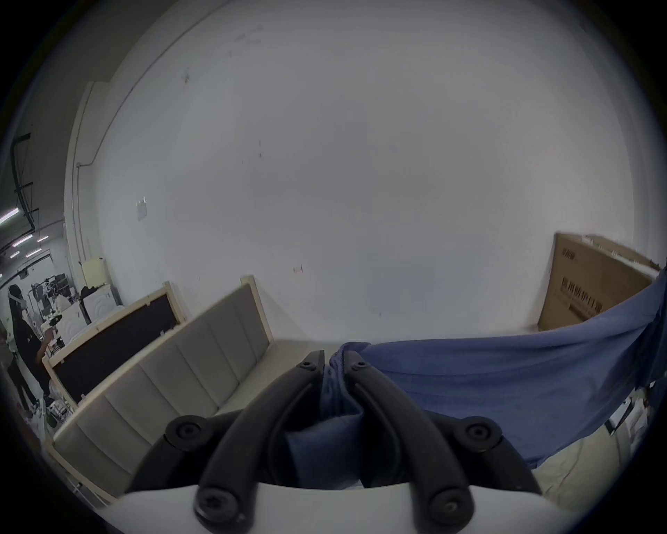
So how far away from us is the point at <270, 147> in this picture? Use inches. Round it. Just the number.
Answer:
28
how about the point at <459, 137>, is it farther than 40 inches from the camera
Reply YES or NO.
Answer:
NO
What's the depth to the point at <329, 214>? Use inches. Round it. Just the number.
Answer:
30
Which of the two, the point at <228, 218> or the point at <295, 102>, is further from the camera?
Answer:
point at <228, 218>
